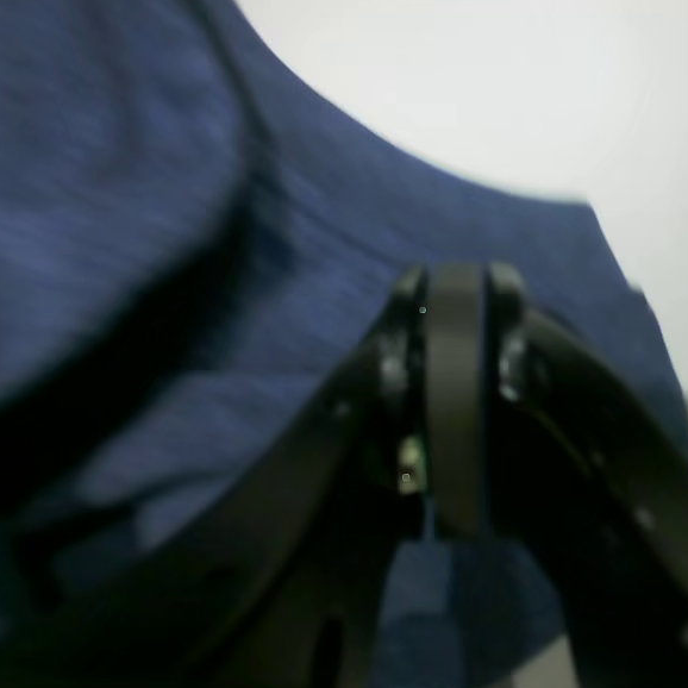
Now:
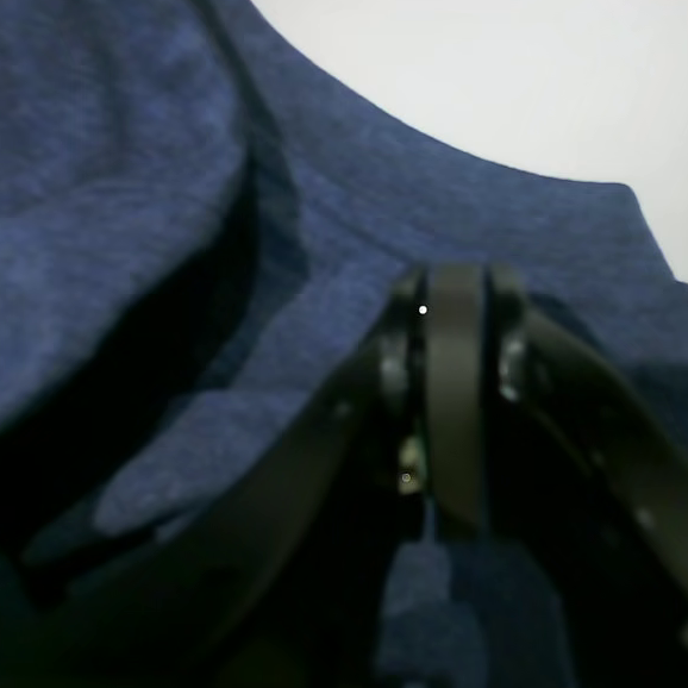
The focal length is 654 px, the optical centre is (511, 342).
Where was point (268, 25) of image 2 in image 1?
[268, 50]
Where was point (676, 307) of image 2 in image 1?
[628, 312]
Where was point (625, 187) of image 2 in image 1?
[586, 206]
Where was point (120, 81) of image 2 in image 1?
[132, 95]
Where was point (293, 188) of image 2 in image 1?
[284, 194]
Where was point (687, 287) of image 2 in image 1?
[640, 295]
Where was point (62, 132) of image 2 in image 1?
[76, 138]
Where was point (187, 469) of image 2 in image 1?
[175, 449]
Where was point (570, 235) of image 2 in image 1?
[535, 245]
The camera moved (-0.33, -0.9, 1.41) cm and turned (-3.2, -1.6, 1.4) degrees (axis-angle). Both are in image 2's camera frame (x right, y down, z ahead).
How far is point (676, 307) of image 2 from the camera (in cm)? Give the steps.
Same point in image 1: (628, 312)
Lens distortion: small
With the camera's turn undone = (628, 312) rotated by (3.2, 1.6, -1.4) degrees = (646, 272)
Shift in y = 272 - 307 = -35 px
Pixels from centre = 272 - 342 = -70 px
Depth = (focal length * move down - pixels from centre * move ahead) / shift = (654 * (-0.9) - (-70) * 1.41) / (-35) = (-588.6 - (-98.7)) / (-35) = -489.9 / (-35) = 14.0 cm
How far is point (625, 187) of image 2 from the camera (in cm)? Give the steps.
Same point in image 1: (586, 206)
Lens distortion: small
With the camera's turn undone = (586, 206) rotated by (3.2, 1.6, -1.4) degrees = (602, 165)
Shift in x = 602 - 625 = -23 px
Pixels from centre = 602 - 511 = 91 px
Depth = (focal length * move right - pixels from centre * move ahead) / shift = (654 * (-0.33) - 91 * 1.41) / (-23) = (-215.82 - 128.31) / (-23) = -344.13 / (-23) = 15.0 cm
